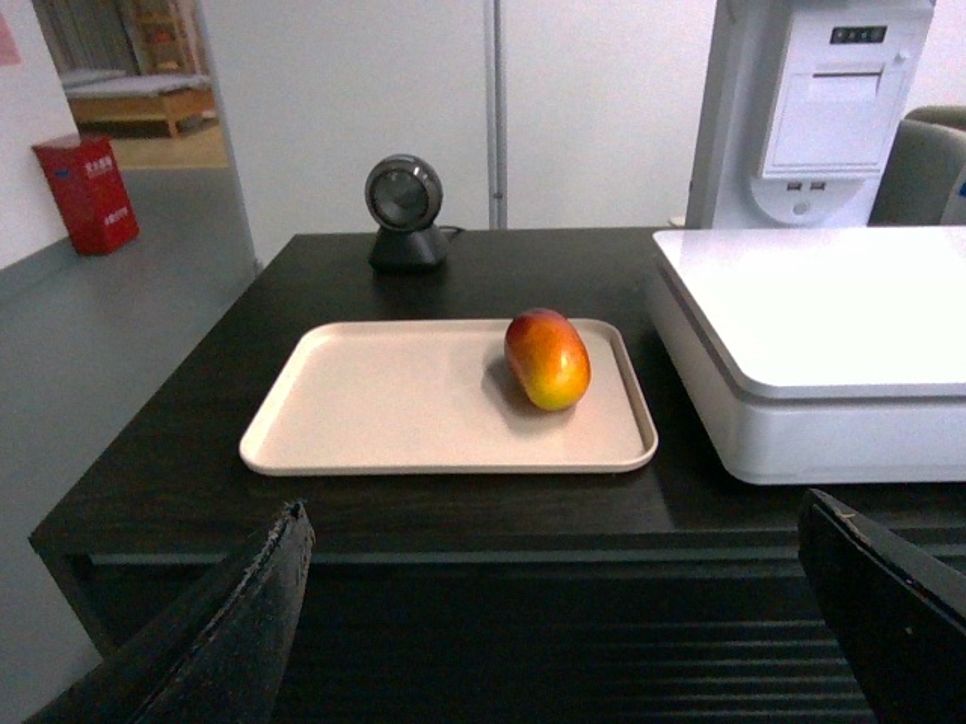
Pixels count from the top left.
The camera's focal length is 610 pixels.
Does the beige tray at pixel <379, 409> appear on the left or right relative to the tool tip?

left

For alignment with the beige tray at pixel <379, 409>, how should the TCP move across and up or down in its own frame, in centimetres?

10.3 centimetres to the left, then 20.5 centimetres down

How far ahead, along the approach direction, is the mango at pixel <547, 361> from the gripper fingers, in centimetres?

roughly 33.0 centimetres

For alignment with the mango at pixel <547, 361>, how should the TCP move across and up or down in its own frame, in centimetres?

3.1 centimetres to the right, then 15.6 centimetres down

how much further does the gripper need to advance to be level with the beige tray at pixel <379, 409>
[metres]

roughly 0.337 metres

